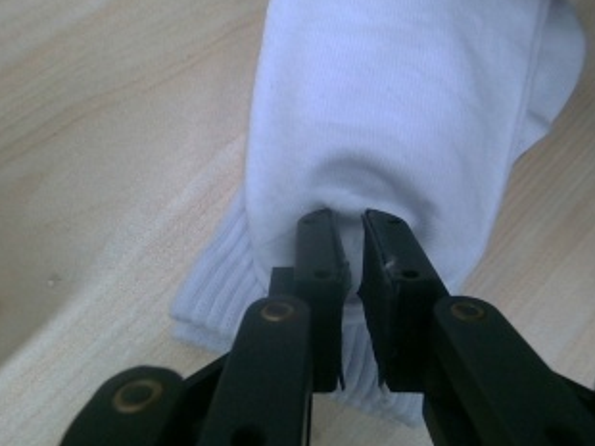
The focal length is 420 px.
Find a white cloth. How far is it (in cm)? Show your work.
Location: (415, 79)
Edges: (249, 127), (498, 207)
Apparent span = √((498 - 249)² + (207 - 127)²) = 262 px
Real span ≈ 6.2 cm
Depth = focal length × real span / apparent span = 420 × 6.2 / 262 = 9.9 cm
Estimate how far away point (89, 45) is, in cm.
12.8
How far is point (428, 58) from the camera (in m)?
0.09
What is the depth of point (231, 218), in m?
0.13
